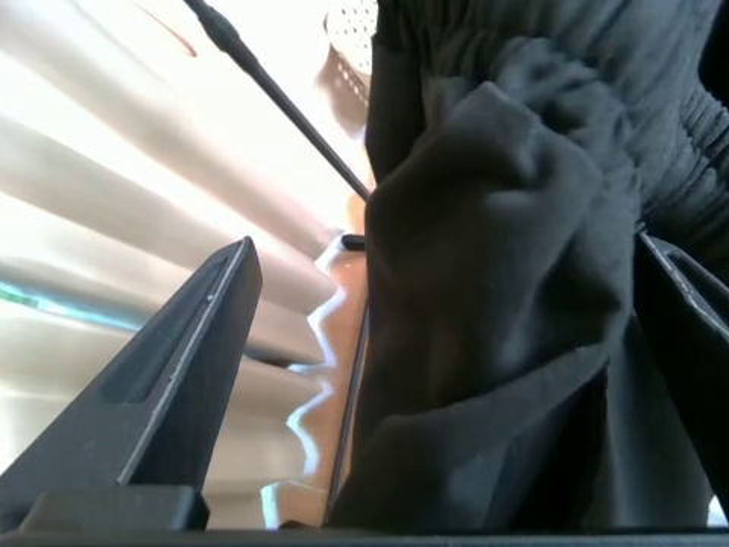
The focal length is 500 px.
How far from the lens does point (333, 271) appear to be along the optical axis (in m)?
1.448

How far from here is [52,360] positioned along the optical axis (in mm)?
746

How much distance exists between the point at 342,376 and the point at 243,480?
366mm

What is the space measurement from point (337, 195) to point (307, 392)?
0.573 meters

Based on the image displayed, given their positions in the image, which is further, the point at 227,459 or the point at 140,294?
the point at 227,459

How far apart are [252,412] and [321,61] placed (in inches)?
34.59

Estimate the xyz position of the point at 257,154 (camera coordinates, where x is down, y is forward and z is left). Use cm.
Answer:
(-24.6, 104.8, 21.7)

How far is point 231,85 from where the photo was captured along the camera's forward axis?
1.036 meters

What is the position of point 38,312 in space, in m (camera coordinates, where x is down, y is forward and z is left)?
(0.052, 0.698, 0.430)

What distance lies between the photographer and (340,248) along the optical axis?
57.19 inches

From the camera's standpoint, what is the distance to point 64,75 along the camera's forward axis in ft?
2.388

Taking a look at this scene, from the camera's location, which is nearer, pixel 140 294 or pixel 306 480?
pixel 140 294

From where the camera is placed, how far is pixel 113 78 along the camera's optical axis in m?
0.772

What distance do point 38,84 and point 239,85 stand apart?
415 millimetres

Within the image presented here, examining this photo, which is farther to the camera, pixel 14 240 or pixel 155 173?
pixel 155 173

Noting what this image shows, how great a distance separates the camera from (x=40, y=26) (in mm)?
674

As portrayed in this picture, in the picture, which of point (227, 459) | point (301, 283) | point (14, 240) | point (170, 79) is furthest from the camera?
point (301, 283)

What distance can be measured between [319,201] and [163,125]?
1.619 feet

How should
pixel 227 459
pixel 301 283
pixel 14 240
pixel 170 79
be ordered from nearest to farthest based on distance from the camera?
pixel 14 240
pixel 170 79
pixel 227 459
pixel 301 283

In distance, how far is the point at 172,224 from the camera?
2.938 ft

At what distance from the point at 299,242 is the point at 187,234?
43.0 cm

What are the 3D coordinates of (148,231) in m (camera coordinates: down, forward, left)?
(-0.070, 0.872, 0.361)

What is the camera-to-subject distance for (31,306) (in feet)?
2.291
